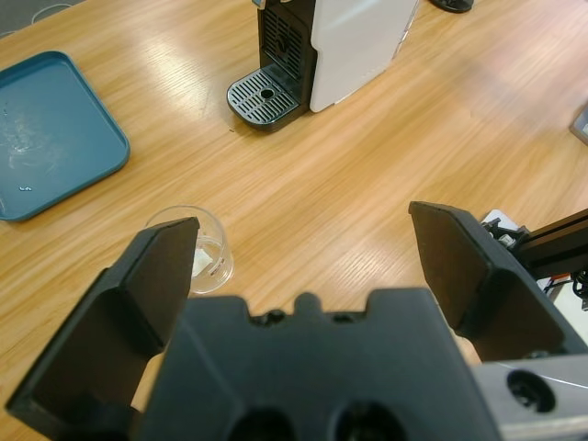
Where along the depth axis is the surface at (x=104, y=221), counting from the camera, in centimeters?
31.8 cm

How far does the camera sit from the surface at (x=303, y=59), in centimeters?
31.7 cm

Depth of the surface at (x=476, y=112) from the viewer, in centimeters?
44.4 cm

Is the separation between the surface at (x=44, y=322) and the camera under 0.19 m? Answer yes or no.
no

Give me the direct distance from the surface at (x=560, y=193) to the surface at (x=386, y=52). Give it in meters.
0.340 m

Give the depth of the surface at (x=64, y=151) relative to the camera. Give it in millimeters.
339 mm

